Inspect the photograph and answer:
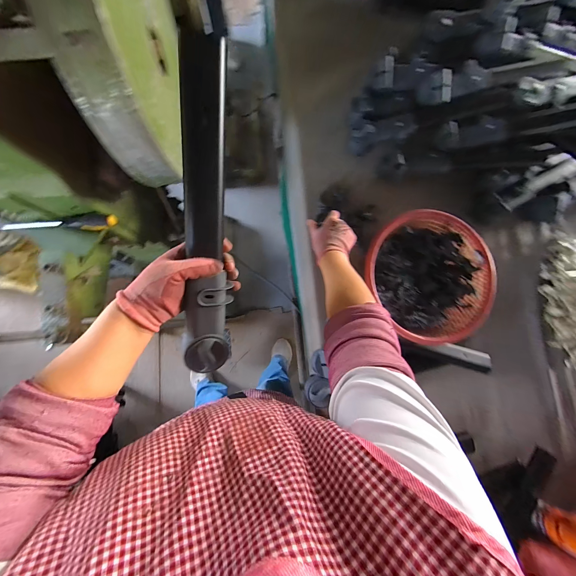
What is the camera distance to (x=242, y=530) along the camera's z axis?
0.176 m

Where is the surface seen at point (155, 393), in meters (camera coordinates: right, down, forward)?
(-0.675, 0.535, 1.264)

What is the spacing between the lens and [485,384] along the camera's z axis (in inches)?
24.40

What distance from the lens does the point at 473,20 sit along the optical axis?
65.9 cm

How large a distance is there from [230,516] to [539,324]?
2.890 feet

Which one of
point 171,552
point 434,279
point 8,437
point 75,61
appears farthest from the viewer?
point 434,279

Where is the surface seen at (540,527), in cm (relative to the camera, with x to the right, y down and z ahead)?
(56.8, 53.8, 55.8)

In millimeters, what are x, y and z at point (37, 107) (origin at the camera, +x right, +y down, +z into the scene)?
(-388, -280, 385)

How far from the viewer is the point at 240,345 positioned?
1327 millimetres

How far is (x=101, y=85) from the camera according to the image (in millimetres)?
307

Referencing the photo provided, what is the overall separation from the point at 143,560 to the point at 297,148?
77.7cm

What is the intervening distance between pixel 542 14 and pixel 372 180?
62.3 cm

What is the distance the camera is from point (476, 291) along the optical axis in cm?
59.7

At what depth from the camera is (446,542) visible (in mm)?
148

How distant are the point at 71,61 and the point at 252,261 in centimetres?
107.3

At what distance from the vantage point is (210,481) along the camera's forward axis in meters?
0.218

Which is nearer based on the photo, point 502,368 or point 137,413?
point 502,368

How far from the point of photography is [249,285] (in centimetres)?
138.4

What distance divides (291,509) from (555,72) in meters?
1.106

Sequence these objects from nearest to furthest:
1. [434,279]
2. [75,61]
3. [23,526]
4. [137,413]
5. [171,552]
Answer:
[171,552]
[23,526]
[75,61]
[434,279]
[137,413]

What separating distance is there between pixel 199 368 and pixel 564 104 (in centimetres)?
104.0

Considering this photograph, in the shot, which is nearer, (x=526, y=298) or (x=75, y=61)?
(x=75, y=61)

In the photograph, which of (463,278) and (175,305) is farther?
(463,278)
